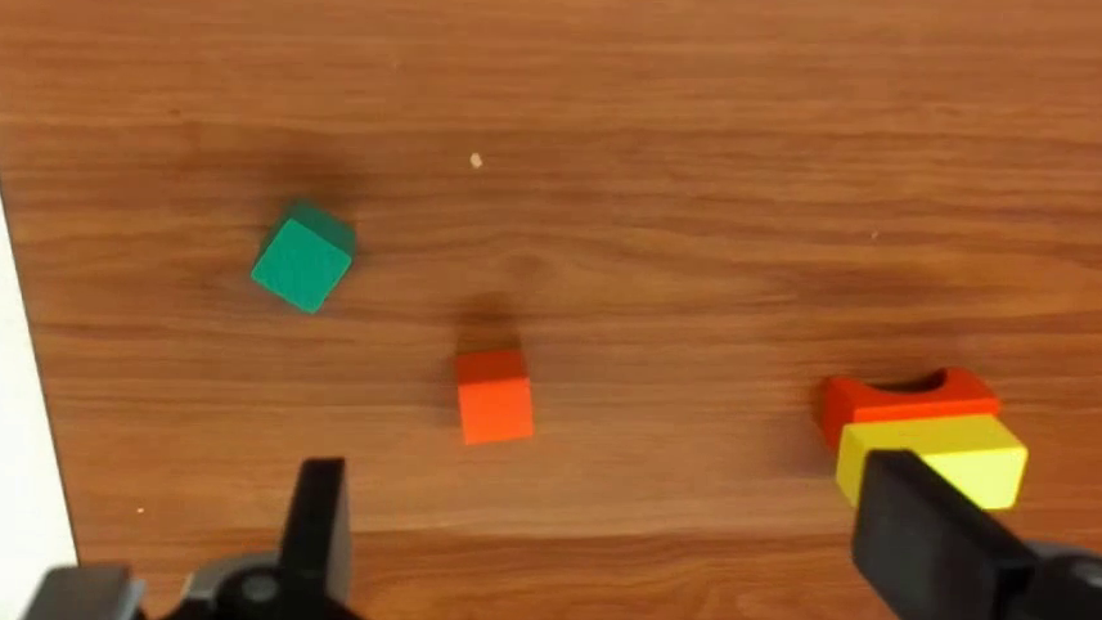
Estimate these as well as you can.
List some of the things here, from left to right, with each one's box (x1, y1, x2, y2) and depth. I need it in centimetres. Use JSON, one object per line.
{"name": "green cube", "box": [251, 202, 355, 313], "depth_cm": 35.5}
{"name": "orange cube", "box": [455, 349, 535, 445], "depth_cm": 38.8}
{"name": "red arch block", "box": [819, 368, 1000, 451], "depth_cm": 40.3}

